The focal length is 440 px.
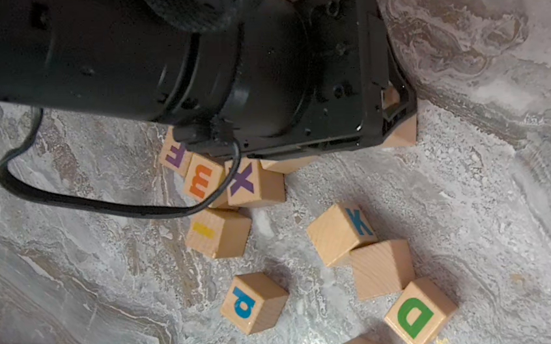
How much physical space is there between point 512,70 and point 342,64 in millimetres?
131

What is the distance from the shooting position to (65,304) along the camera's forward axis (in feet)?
1.55

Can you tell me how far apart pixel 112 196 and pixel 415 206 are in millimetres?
284

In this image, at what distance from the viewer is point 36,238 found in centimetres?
50.4

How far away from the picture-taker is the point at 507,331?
0.760 ft

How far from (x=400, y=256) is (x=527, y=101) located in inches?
4.62

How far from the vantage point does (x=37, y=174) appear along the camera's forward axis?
51.0 centimetres

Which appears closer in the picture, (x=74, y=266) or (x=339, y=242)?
(x=339, y=242)

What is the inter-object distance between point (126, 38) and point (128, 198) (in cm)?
30.6

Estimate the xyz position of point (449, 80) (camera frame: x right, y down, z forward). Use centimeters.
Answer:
(11.1, -5.6, 27.3)

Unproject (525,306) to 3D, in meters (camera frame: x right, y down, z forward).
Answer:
(0.147, 0.074, 0.227)

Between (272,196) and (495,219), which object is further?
(272,196)

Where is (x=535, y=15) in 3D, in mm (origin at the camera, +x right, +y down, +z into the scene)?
(154, -90, 246)

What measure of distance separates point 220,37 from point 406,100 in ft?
0.44

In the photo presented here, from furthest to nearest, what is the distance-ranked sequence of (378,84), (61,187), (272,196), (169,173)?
(61,187) > (169,173) > (272,196) > (378,84)

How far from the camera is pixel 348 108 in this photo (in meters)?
0.18

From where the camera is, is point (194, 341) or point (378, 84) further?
point (194, 341)

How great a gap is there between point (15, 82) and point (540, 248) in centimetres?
24.1

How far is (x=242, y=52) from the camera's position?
17.0 cm

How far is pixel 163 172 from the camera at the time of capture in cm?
41.4

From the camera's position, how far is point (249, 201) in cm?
32.2

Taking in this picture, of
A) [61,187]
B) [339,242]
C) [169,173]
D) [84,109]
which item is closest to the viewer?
[84,109]

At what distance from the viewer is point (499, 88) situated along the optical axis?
0.25 m
